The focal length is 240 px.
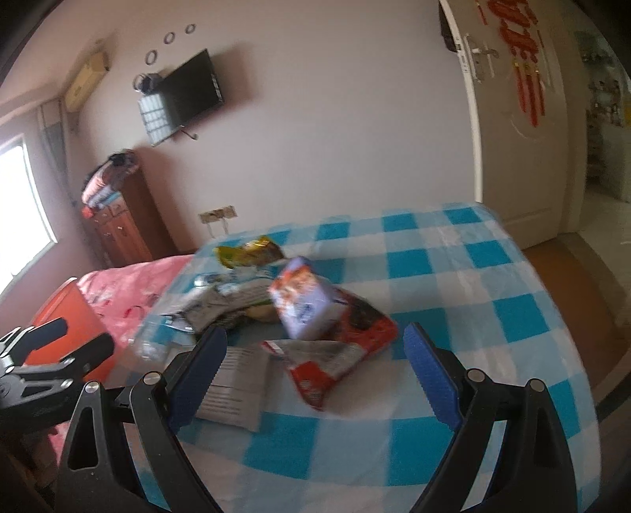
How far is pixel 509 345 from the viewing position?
0.162 metres

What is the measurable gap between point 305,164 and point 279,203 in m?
0.332

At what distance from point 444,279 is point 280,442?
0.241 m

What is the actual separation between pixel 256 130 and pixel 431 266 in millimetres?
1392

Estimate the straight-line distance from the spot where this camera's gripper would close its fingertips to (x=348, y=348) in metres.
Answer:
0.082

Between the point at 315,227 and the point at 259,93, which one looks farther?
the point at 259,93

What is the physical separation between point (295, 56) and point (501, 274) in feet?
4.640

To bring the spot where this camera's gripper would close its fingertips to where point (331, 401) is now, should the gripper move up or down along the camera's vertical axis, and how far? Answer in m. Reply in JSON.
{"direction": "down", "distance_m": 0.082}

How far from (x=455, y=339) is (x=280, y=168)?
1435mm

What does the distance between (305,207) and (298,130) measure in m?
0.499

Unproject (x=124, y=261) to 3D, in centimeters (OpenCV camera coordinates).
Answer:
(-196.7, 0.3, 188.7)

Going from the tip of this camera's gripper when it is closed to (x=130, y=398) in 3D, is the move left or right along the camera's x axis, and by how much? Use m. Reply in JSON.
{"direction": "left", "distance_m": 0.064}

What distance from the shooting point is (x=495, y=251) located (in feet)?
0.867

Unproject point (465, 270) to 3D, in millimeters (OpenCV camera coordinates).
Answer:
(179, 11, 257)

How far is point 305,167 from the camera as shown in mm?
1388

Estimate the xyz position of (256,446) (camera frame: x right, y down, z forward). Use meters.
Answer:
(-0.051, 0.155, 0.155)

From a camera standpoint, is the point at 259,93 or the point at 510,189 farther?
the point at 259,93

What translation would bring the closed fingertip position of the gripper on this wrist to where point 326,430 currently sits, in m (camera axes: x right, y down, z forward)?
(0.006, 0.098, 0.030)

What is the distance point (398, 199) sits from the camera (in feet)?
4.537

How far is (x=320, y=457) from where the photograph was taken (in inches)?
5.50

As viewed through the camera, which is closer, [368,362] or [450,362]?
[450,362]

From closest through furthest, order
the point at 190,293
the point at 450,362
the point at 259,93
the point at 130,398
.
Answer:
the point at 130,398, the point at 450,362, the point at 190,293, the point at 259,93

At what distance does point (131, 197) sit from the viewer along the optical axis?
1519 mm

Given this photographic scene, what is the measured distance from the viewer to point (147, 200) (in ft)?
5.559

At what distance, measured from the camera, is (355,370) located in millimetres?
200

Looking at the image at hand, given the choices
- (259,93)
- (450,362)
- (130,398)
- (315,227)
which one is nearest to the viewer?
(130,398)

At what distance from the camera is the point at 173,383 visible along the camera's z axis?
67 mm
